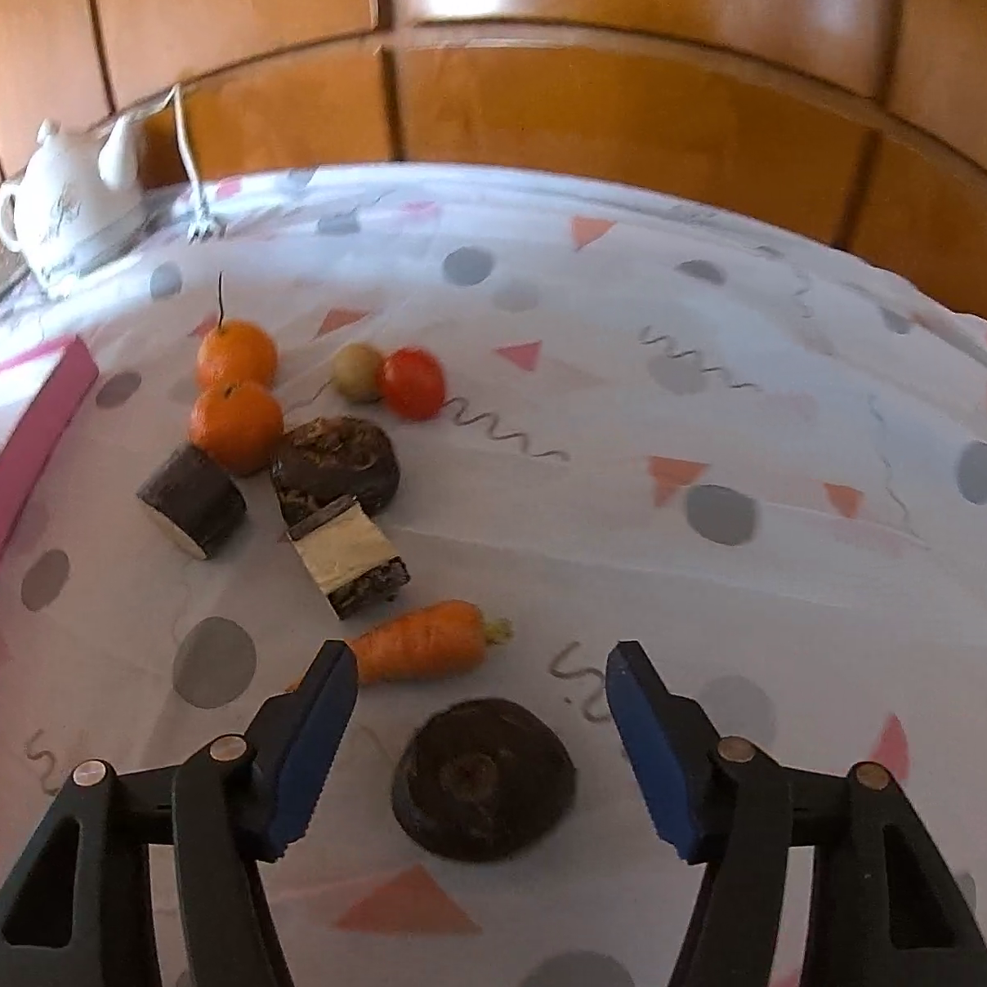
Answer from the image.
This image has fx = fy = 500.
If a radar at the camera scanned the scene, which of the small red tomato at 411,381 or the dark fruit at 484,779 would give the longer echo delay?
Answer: the small red tomato
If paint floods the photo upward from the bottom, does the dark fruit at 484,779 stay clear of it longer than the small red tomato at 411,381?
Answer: no
